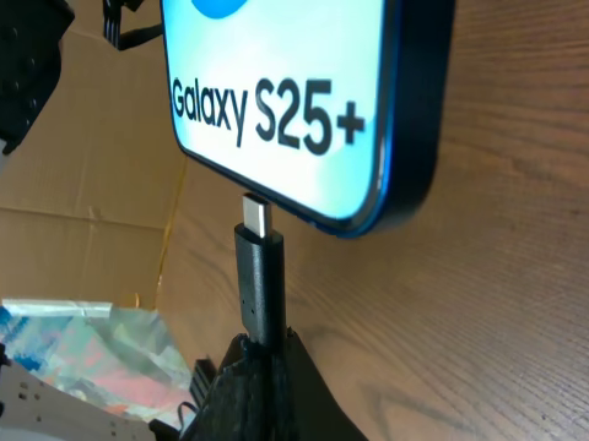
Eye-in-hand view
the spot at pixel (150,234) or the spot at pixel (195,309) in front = the spot at pixel (195,309)
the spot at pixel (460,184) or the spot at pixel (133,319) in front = the spot at pixel (460,184)
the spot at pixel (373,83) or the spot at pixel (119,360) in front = the spot at pixel (373,83)
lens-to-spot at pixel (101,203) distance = 0.87 m
